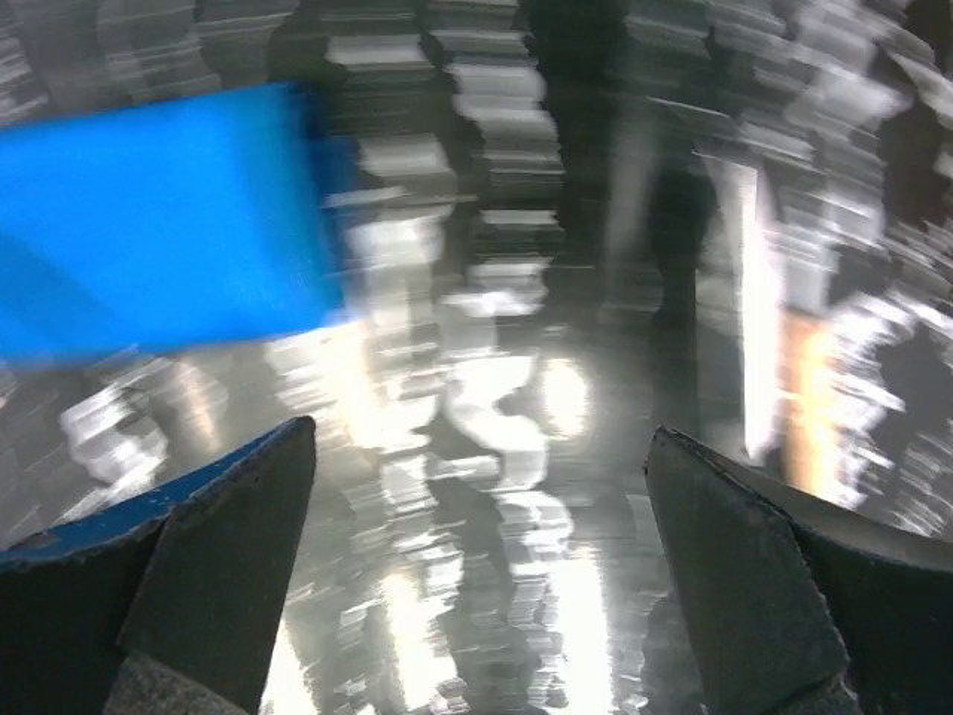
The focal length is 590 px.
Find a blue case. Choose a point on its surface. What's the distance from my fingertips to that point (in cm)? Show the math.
Where the fingertips would meet: at (475, 440), depth ~ 14.9 cm
Blue case: at (167, 227), depth ~ 19.6 cm
Ahead = object depth - fingertip depth = 19.6 - 14.9 = 4.7 cm
Right of the fingertips ~ -10.5 cm
Down from the fingertips ~ -6.6 cm
Total distance = sqrt(ahead**2 + right**2 + down**2) = sqrt(4.7**2 + (-10.5)**2 + (-6.6)**2) = 13.3 cm
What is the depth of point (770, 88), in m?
0.190
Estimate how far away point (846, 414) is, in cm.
22.8
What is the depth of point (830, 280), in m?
0.210
